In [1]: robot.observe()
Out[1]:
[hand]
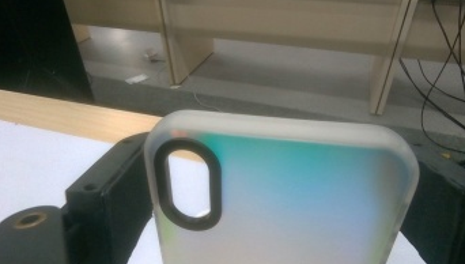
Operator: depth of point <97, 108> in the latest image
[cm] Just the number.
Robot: 50.5
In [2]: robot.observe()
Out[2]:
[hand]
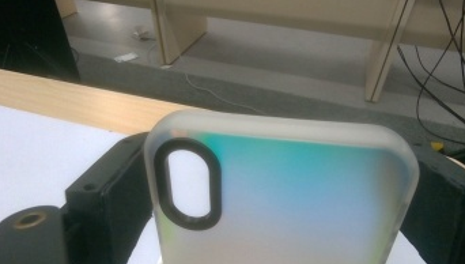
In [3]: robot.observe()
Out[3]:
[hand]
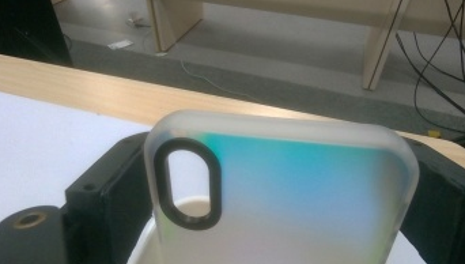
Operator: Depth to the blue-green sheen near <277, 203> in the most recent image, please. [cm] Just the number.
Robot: 7.8
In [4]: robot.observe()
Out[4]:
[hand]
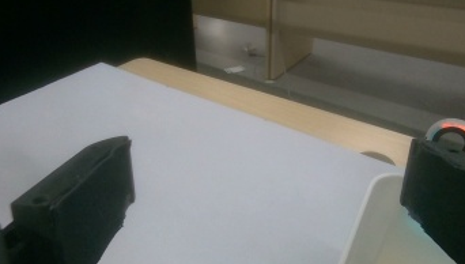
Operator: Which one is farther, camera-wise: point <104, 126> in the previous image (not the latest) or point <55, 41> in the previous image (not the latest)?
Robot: point <55, 41> in the previous image (not the latest)
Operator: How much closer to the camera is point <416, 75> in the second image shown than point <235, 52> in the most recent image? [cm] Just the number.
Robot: 57.9
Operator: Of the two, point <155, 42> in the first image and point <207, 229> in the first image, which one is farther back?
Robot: point <155, 42> in the first image
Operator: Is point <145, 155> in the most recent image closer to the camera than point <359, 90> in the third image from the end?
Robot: yes
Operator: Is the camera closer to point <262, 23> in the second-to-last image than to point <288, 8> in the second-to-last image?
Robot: no
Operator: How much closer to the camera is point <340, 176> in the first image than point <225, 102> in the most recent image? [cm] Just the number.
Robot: 43.0
